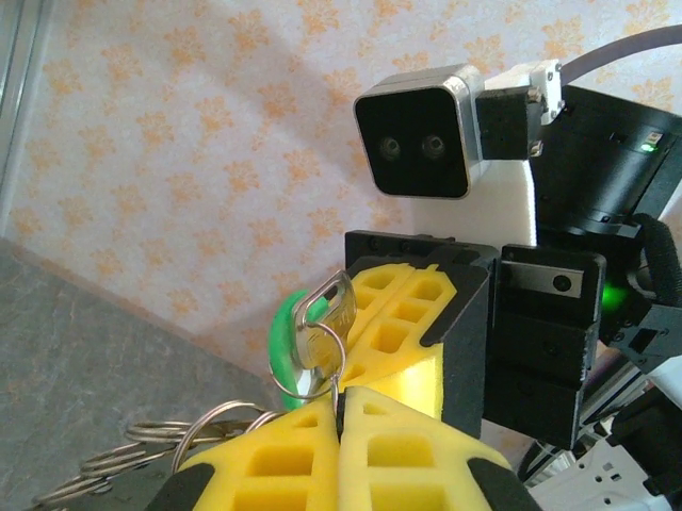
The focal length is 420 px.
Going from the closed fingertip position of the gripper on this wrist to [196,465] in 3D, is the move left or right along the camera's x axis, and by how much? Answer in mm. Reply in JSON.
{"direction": "left", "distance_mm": 22}

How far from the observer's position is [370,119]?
153mm

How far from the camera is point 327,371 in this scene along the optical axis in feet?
0.35

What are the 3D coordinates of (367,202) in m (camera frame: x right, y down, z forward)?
(0.047, -0.080, 0.625)

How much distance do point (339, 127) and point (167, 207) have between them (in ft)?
0.97

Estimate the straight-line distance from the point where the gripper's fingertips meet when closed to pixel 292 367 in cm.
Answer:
1.5

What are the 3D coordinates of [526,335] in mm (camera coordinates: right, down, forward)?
(69, 29, 152)

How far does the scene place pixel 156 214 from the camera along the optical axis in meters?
0.66

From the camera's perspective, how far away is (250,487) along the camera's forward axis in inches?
2.31

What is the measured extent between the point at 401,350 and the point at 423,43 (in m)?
0.53

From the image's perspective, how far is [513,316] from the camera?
0.505 feet

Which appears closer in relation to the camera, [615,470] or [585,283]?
[585,283]

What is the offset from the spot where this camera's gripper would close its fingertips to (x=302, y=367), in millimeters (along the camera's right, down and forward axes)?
(-9, -9, 4)

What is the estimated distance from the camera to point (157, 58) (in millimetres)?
572

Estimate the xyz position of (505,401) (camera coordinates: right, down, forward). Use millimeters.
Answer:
(64, 55, 158)

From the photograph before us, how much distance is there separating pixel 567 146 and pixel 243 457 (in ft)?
0.63

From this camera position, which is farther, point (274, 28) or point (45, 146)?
point (45, 146)

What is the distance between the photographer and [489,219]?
0.16 metres

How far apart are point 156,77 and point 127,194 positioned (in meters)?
0.18

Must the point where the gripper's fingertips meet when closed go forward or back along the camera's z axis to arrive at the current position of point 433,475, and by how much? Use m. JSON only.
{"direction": "back", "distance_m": 0.034}

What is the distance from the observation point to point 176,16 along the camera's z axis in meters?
0.55

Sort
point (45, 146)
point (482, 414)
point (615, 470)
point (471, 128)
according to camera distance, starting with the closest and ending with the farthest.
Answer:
1. point (471, 128)
2. point (482, 414)
3. point (615, 470)
4. point (45, 146)

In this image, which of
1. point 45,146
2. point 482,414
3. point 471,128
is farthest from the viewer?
point 45,146

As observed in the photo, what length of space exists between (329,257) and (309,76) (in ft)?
0.87

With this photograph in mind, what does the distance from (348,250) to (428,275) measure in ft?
0.18

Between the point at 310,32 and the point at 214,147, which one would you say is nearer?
the point at 310,32

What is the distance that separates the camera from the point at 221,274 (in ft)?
2.27
